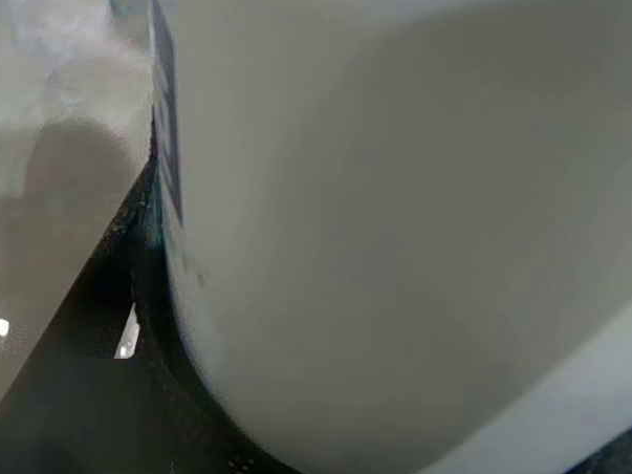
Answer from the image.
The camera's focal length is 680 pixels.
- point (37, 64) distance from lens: 272 millimetres
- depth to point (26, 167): 262 millimetres
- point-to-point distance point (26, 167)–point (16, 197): 13 millimetres
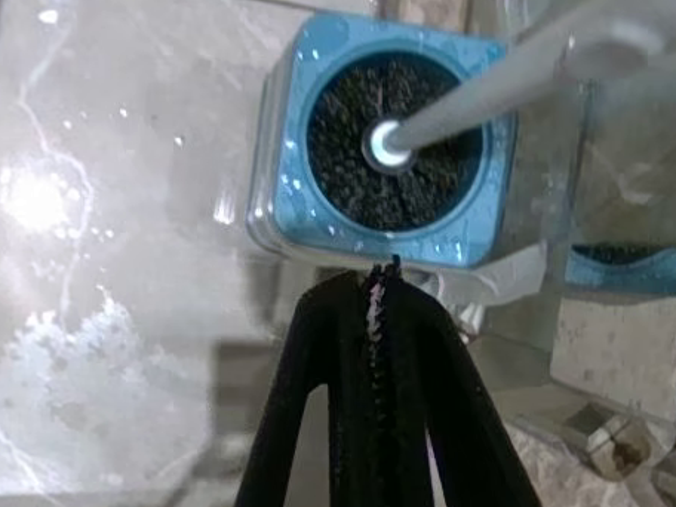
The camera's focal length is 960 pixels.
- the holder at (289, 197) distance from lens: 413 millimetres
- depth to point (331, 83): 420 millimetres
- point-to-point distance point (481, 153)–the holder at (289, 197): 85 millimetres
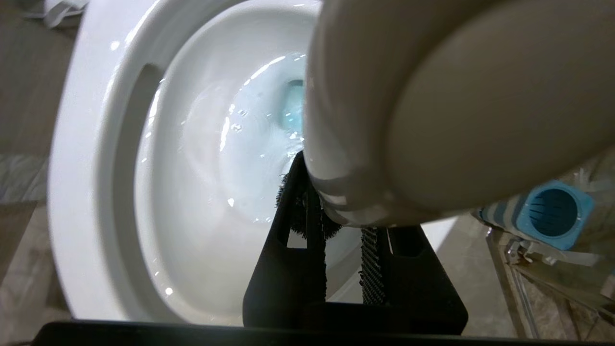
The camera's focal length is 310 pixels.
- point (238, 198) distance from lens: 439 millimetres
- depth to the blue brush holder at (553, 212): 530 millimetres
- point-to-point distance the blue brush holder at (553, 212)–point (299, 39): 510 millimetres
